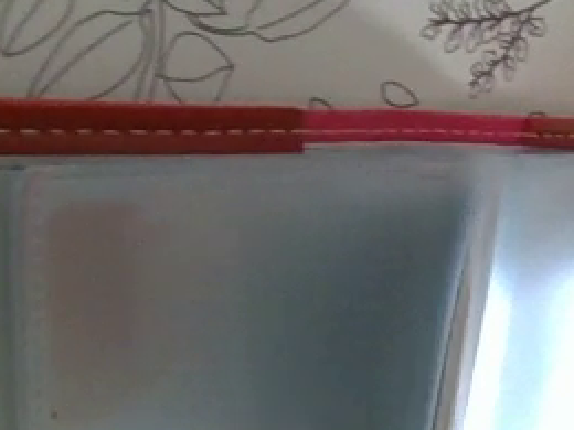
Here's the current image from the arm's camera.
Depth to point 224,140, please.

I'd say 113 mm.

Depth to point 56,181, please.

I'd say 104 mm.

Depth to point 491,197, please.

I'd say 134 mm.

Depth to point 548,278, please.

I'd say 146 mm.

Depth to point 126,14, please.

I'd say 107 mm.

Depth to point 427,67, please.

I'd say 130 mm.

